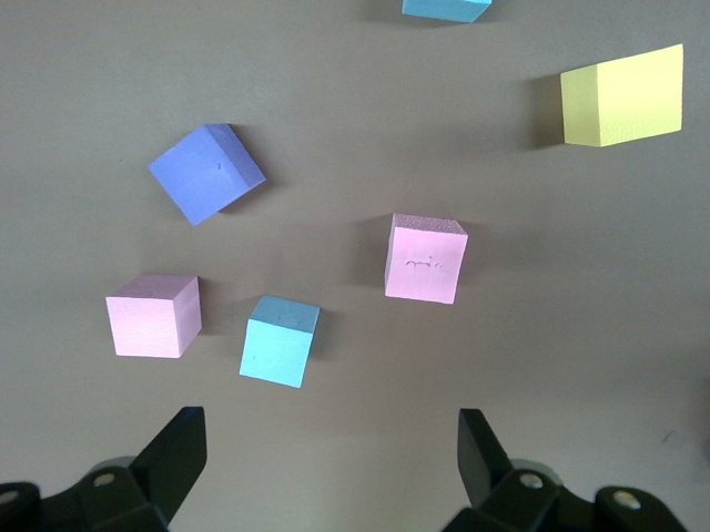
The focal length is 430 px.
[INFO] TCP approach distance the yellow block at pixel <622, 100> (centimetres): 17.0
[INFO] the pink block at pixel <427, 246> along-axis offset from fingertips (centimetres): 20.3
[INFO] TCP to the small pink matte foam cube at pixel <153, 310> along tool axis (centimetres): 22.0
[INFO] camera-to-purple block at pixel <208, 171> distance (centimetres): 34.4
[INFO] TCP correction for the yellow block at pixel <622, 100> (centimetres): 20.7 to the right, 17.5 up
[INFO] the purple block at pixel <208, 171> side-to-side offset relative to the gripper (centimetres): 11.1 to the left
[INFO] left or right from the jaws to the small pink matte foam cube at pixel <153, 310>: left
[INFO] end effector centering move for the pink block at pixel <427, 246> (centimetres): 6.8 to the right, 6.5 up
